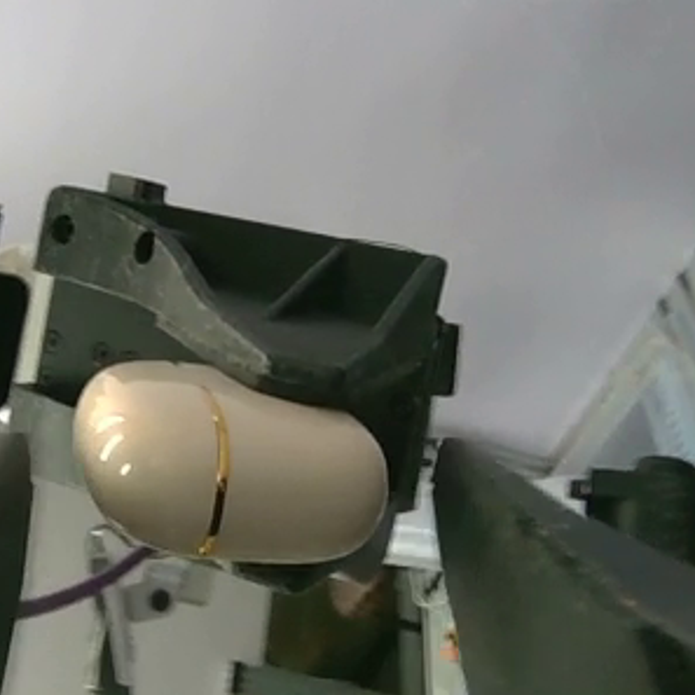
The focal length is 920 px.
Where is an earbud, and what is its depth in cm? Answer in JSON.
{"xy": [211, 466], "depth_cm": 12.3}
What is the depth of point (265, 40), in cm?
66.3
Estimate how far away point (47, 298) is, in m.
0.259
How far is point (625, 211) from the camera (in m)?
0.712
